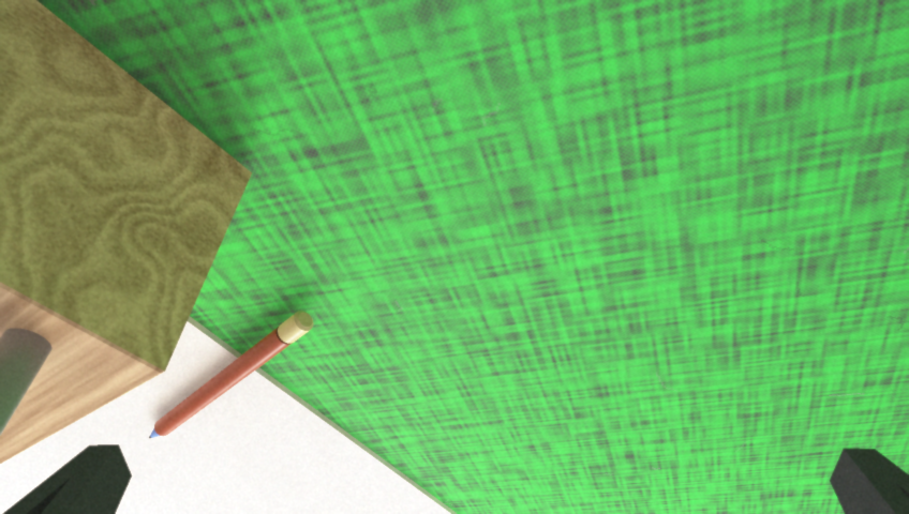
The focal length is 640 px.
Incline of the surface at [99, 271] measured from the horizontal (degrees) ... 90°
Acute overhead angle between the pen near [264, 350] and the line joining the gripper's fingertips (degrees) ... 45°
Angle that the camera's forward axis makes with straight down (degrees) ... 46°
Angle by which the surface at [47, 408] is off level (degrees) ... 0°
